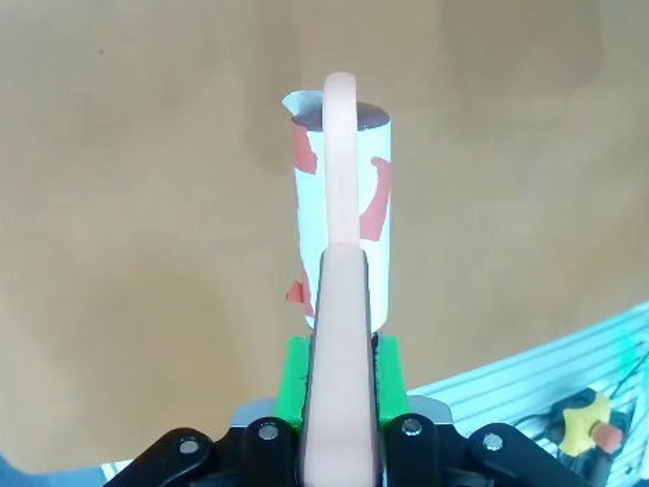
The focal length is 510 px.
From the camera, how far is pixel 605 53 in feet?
1.438

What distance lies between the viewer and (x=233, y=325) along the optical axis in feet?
1.342

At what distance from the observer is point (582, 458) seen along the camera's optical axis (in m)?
0.703

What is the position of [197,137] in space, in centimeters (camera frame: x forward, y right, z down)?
(36.1, -9.4, -7.8)

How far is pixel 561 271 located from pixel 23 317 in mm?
511

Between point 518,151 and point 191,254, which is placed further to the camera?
point 518,151

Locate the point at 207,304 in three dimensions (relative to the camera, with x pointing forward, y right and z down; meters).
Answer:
(0.398, -0.094, 0.049)

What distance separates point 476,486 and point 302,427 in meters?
0.043

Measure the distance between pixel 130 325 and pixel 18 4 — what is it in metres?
0.265

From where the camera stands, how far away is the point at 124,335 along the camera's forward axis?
0.385m

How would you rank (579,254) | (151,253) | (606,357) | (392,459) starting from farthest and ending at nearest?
(606,357), (579,254), (151,253), (392,459)

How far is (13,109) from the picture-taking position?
0.316 m

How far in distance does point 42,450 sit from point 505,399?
0.567m

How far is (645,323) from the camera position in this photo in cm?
71.0

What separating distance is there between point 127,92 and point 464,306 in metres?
0.347

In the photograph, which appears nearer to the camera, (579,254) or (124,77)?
(124,77)

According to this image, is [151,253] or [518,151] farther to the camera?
[518,151]

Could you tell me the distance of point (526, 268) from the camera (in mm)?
477

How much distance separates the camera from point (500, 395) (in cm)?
63.7

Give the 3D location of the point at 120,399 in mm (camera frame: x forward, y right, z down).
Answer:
(397, -175, 134)

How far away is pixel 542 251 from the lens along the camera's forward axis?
477 mm

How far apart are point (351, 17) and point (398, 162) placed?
4.87 inches

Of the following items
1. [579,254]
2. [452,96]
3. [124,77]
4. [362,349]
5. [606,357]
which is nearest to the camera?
[362,349]
